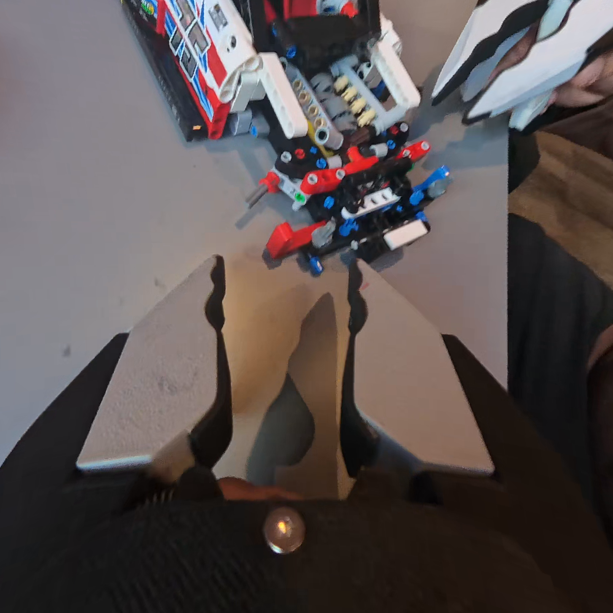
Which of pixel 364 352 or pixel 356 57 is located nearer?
pixel 364 352

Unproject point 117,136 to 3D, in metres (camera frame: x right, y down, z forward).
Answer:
(-0.093, -0.083, 0.157)

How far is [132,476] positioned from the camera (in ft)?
0.20

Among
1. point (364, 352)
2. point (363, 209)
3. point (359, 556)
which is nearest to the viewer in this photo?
point (359, 556)

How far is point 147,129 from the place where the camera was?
0.539 ft

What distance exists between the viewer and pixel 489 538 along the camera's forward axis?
5.3 centimetres

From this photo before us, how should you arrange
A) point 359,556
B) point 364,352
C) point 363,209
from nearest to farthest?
1. point 359,556
2. point 364,352
3. point 363,209

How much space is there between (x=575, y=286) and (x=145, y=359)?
445 millimetres

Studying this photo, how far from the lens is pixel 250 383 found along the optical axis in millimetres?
149

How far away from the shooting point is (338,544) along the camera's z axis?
0.164 feet

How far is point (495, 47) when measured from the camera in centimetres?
21.2

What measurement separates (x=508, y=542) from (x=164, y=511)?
0.172ft

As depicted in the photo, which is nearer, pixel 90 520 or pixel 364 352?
pixel 90 520

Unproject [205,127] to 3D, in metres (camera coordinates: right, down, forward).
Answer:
(-0.053, -0.093, 0.168)

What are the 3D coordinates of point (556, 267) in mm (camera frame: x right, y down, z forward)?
(271, -45, 386)

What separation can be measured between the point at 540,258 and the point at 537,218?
1262mm

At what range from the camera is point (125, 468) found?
0.06m

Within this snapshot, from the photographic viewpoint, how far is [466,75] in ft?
0.69

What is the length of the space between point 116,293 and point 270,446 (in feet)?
0.30

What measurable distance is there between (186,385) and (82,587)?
0.123 feet

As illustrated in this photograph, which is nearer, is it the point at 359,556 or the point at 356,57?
the point at 359,556

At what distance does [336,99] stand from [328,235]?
0.07 m

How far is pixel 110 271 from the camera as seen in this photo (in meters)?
0.14
